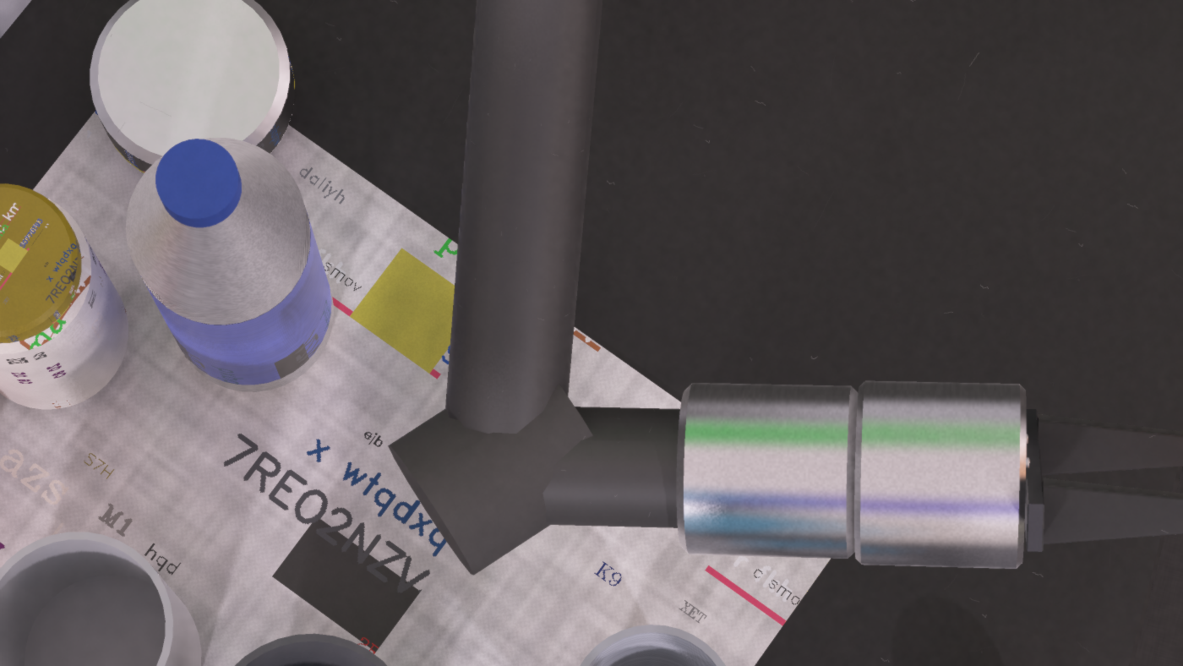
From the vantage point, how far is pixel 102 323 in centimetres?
128.4

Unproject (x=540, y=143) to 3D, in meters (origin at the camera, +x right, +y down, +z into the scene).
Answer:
(-0.019, -0.069, 1.158)

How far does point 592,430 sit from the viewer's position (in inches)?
47.03

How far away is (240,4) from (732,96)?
216 millimetres

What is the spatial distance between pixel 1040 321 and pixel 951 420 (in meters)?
0.204

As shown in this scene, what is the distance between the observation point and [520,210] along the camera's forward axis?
116.6 cm

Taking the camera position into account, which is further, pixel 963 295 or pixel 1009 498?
pixel 963 295

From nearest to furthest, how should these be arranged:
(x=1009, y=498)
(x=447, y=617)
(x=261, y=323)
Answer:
(x=1009, y=498), (x=261, y=323), (x=447, y=617)

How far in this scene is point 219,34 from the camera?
1.348 meters

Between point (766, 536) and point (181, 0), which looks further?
point (181, 0)

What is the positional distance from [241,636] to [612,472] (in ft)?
0.722

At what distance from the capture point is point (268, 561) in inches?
52.51

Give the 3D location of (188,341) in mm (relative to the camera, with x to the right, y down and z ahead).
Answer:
(-163, 4, 1278)

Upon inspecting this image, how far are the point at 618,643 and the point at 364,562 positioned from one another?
0.150 m

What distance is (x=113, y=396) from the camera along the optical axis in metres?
1.349

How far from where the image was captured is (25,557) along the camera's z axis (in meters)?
1.236

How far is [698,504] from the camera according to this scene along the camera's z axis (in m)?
1.177
